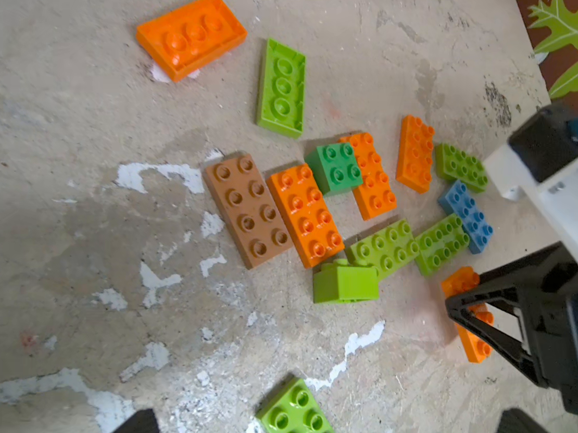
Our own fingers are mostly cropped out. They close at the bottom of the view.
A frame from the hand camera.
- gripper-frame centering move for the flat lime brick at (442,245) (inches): 3.8 right, then 2.4 down
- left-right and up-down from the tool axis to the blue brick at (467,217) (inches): 5.1 right, then 2.0 down
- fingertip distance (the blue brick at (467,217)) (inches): 11.1
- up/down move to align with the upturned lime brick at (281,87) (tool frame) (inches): 2.4 up
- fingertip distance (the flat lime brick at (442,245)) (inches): 9.3
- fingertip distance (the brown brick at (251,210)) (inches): 5.8
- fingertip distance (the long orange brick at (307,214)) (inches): 6.2
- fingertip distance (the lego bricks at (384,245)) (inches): 7.1
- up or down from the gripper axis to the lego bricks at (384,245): down
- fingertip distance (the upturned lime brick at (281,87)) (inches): 8.8
